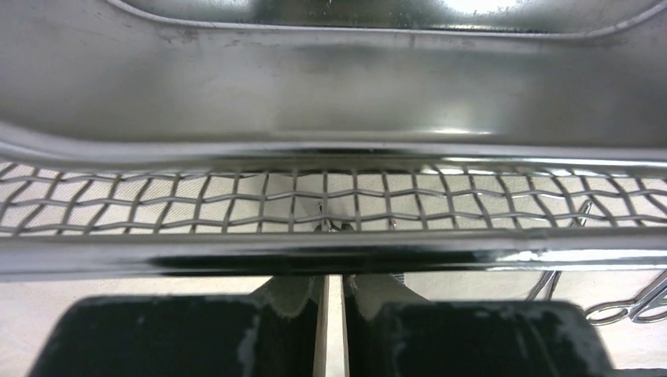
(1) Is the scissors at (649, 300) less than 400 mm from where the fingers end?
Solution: Yes
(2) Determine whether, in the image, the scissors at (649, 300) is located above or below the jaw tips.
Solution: Below
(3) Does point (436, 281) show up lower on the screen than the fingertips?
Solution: Yes
